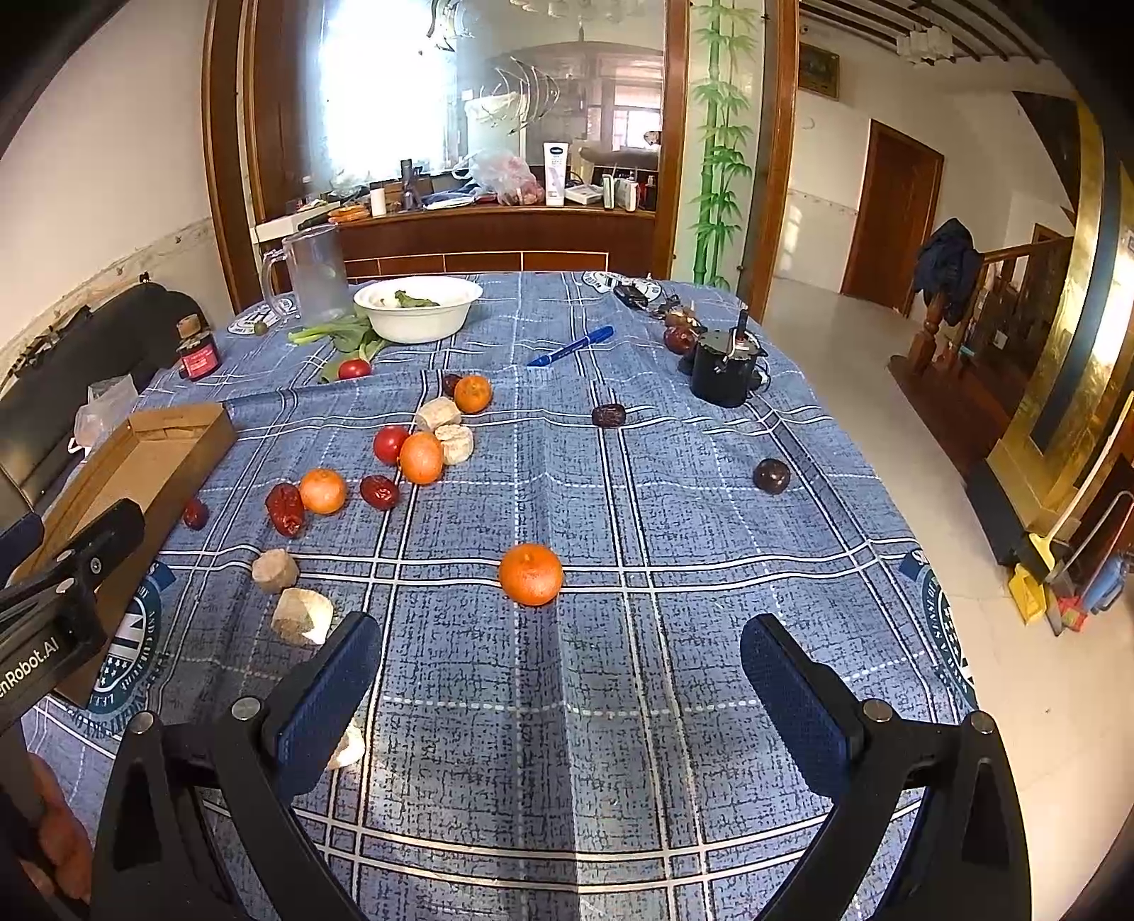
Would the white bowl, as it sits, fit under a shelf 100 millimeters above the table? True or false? true
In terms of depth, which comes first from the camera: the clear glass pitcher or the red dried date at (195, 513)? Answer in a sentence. In the depth comparison of the clear glass pitcher and the red dried date at (195, 513), the closer one is the red dried date.
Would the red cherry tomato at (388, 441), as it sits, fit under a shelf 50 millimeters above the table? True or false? true
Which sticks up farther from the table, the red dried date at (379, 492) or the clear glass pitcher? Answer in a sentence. Of the red dried date at (379, 492) and the clear glass pitcher, the clear glass pitcher is taller.
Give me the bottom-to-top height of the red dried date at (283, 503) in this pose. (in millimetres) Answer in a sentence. The red dried date at (283, 503) stands 22 millimeters high.
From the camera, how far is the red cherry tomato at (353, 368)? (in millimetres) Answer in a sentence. The z-distance from the camera to the red cherry tomato at (353, 368) is 385 millimeters.
